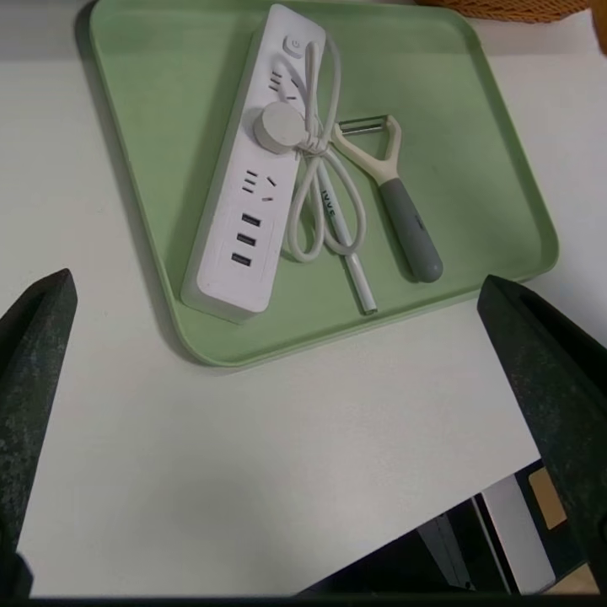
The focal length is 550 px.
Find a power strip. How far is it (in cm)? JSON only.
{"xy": [226, 292], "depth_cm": 32.1}
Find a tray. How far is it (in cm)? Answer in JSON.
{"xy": [170, 43], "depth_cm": 38.7}
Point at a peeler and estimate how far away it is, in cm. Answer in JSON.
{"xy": [421, 254], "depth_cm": 40.8}
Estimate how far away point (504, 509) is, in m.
0.533
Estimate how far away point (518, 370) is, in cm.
11.0
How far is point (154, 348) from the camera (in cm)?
32.9
